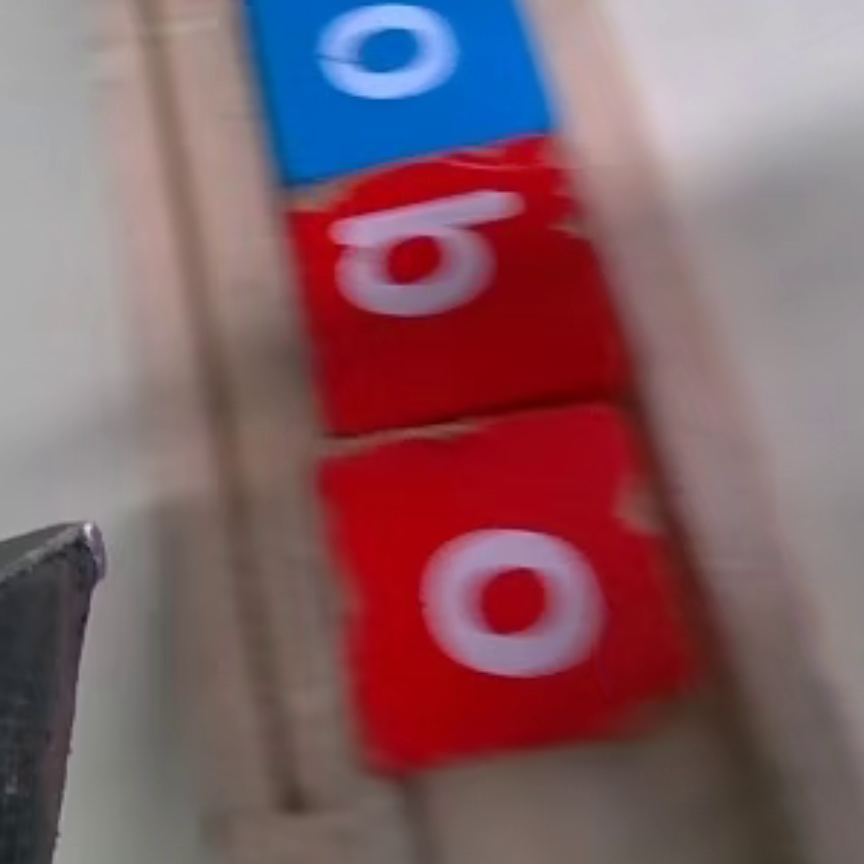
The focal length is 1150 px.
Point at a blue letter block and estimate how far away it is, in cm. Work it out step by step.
Pixel: (394, 50)
Opposite edges: (262, 80), (521, 24)
Apparent span = sqrt((521 - 262)^2 + (80 - 24)^2) = 265 px
True span ≈ 3.0 cm
Depth = focal length * true span / apparent span = 1150 * 3.0 / 265 = 13.0 cm
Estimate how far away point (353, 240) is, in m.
0.12
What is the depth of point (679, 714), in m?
0.11
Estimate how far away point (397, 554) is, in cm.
11.1
